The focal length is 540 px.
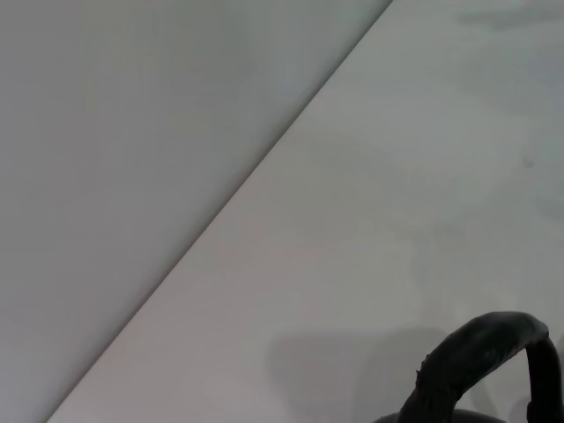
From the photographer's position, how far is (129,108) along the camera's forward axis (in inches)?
14.17

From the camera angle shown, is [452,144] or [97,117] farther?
[452,144]

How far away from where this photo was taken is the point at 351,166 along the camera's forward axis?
45.6 cm

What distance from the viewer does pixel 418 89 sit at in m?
0.47

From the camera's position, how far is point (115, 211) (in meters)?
0.39

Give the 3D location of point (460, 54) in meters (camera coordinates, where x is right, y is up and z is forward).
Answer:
(0.164, 0.142, 0.481)

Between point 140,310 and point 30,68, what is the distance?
0.723 feet

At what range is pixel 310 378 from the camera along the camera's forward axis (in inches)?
14.80

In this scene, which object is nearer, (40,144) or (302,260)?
(40,144)

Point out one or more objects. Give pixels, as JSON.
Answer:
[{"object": "rough dark handle", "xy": [480, 361]}]

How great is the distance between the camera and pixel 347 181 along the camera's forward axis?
1.473 feet

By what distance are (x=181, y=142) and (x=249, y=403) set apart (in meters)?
0.20

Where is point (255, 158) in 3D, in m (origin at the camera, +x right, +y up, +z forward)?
(-0.019, 0.051, 0.492)

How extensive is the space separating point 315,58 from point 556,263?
269 mm

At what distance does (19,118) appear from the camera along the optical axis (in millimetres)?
305

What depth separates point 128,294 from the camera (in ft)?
1.44

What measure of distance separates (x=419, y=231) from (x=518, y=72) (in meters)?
0.17
